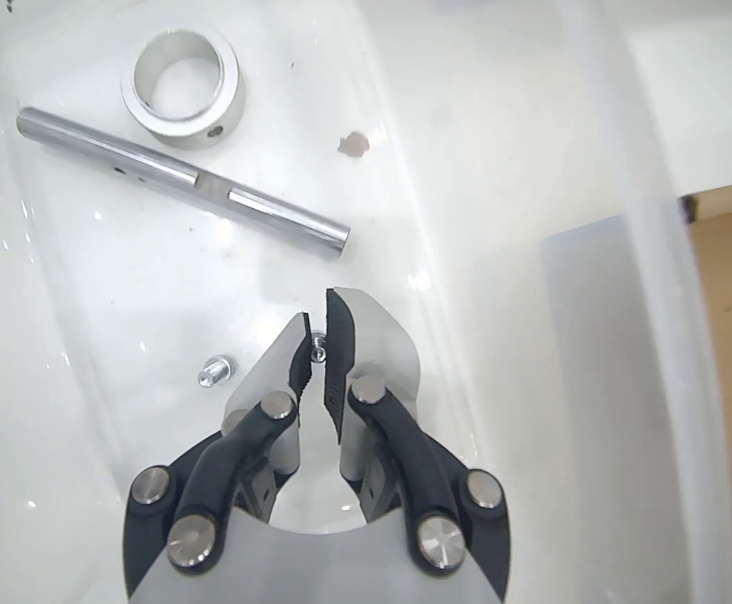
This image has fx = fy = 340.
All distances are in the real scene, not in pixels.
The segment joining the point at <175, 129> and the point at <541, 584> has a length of 28.5 cm.
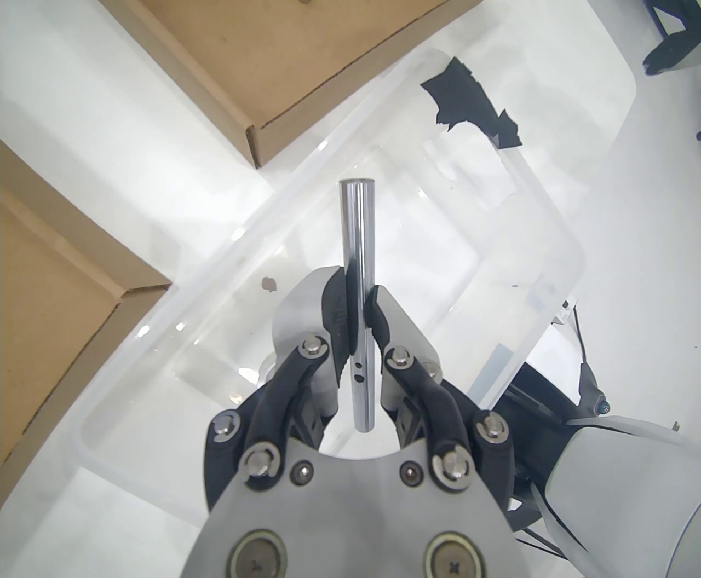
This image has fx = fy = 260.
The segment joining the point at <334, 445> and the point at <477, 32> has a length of 47.4 cm.
